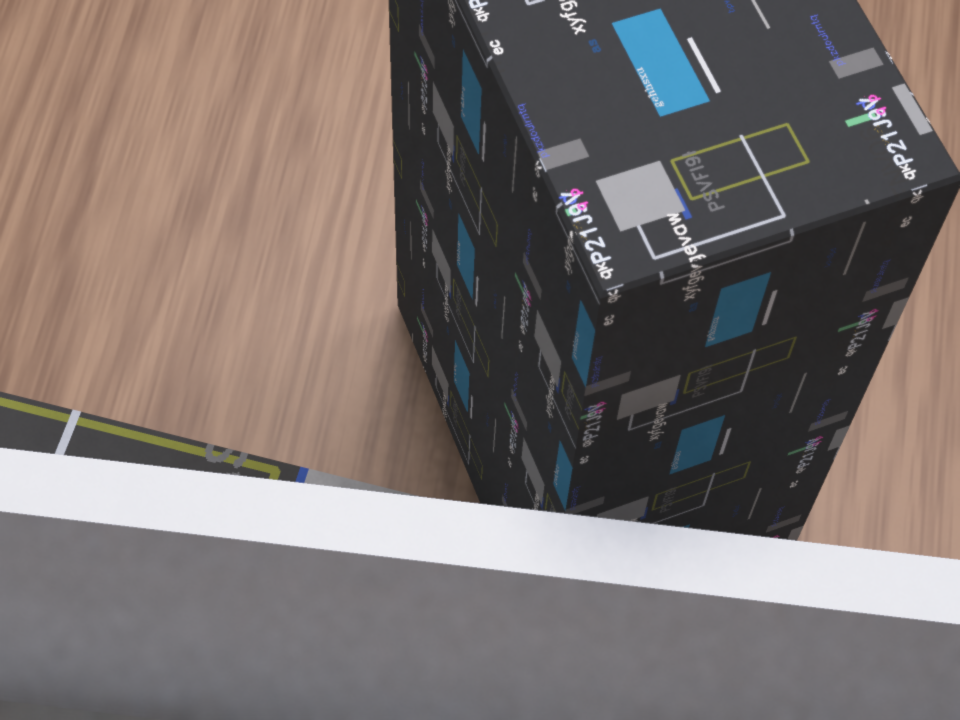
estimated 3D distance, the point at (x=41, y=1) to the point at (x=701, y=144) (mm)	280
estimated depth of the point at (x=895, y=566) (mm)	321
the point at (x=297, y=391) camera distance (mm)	469
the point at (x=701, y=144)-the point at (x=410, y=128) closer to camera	point at (x=701, y=144)
